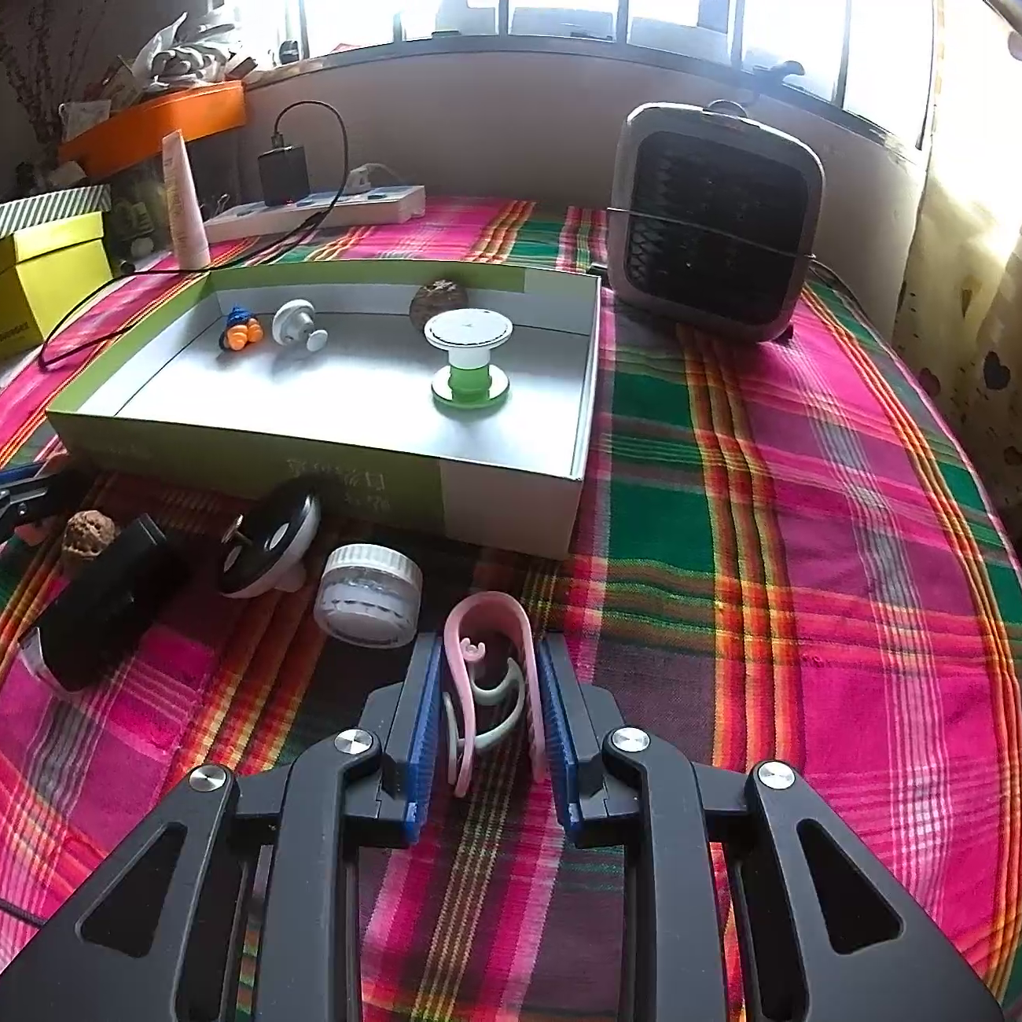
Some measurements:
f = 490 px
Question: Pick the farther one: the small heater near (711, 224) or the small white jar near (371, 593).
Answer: the small heater

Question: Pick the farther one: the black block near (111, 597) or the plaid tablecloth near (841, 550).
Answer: the plaid tablecloth

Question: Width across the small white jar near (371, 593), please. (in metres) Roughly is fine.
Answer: 0.03 metres

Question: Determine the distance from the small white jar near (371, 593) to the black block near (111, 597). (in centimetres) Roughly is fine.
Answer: 8 centimetres

